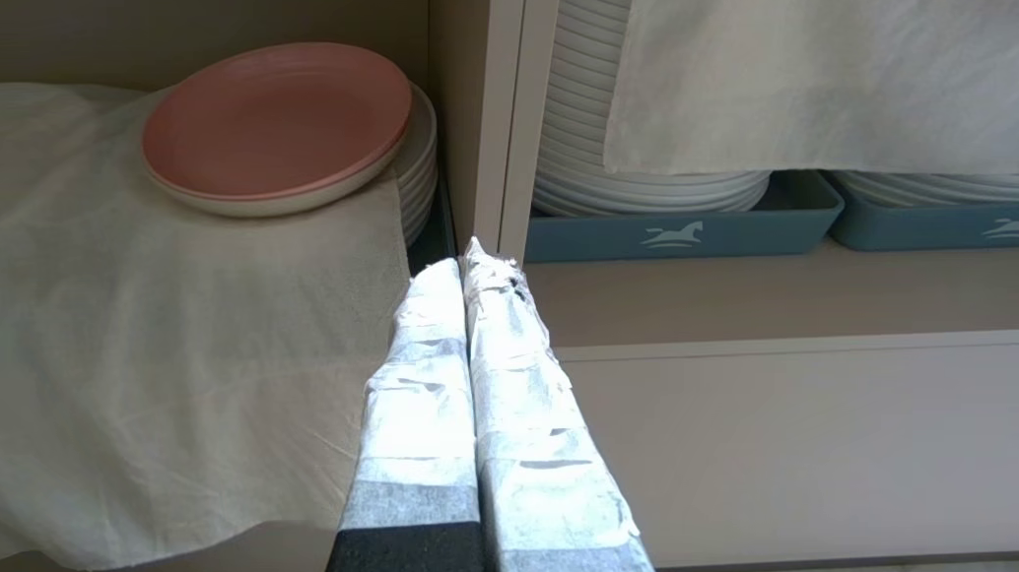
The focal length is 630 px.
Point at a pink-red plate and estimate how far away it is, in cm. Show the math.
Pixel: (274, 133)
Edges: (144, 153), (410, 106)
Size in pixels = √((410 − 144)² + (153 − 106)²) = 270 px
Actual size ≈ 18.0 cm
Depth = focal length × actual size ÷ size in pixels = 630 × 18.0 ÷ 270 = 42.0 cm
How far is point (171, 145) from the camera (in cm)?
43.5
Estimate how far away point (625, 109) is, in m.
0.391
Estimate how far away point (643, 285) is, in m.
0.446
